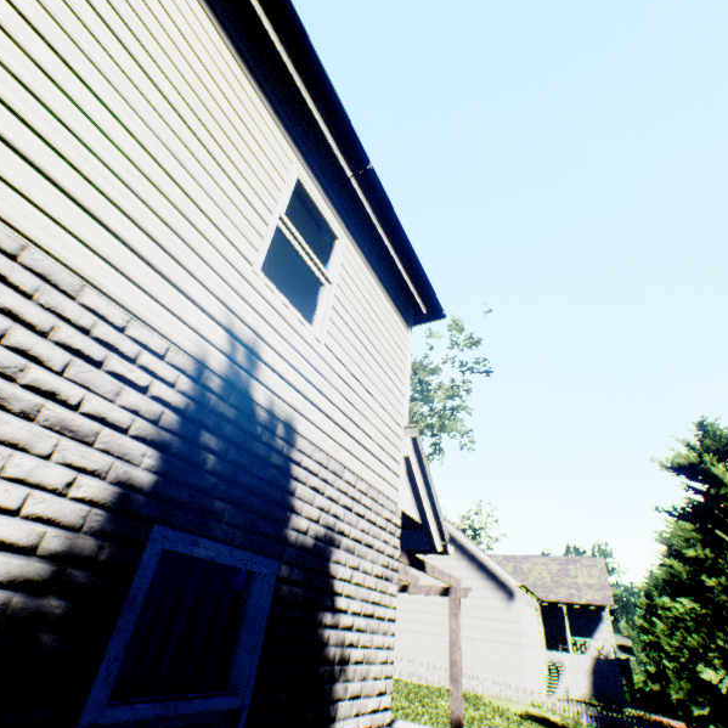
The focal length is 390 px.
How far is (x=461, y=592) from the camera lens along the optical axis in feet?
21.7

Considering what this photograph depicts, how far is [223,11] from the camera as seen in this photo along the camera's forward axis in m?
3.40

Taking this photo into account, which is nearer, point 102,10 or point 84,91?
point 84,91

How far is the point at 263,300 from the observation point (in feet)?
10.2

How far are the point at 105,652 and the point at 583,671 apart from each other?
128ft

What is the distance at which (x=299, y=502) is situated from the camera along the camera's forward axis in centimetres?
304

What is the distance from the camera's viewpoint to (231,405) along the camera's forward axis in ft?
8.57

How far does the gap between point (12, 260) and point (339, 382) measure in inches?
105

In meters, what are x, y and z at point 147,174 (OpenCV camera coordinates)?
(-1.32, -1.15, 2.38)

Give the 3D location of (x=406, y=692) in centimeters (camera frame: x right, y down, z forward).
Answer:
(205, 1598, 1857)

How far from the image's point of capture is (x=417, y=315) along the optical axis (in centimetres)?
661

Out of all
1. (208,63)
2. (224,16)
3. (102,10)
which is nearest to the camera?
(102,10)

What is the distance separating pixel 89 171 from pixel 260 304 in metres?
1.31

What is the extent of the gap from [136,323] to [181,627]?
1839mm

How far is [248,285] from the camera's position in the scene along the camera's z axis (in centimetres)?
300

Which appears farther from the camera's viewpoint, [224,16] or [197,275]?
[224,16]

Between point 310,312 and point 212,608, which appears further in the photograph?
point 310,312

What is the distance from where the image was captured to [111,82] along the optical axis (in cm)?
229

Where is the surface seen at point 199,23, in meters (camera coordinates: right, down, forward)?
(-1.28, -2.65, 3.10)

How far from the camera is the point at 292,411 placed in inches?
125

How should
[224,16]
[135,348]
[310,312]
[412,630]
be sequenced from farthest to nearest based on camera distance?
[412,630] > [310,312] > [224,16] > [135,348]

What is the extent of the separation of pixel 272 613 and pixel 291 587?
0.73 feet

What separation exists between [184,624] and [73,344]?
1.78 meters
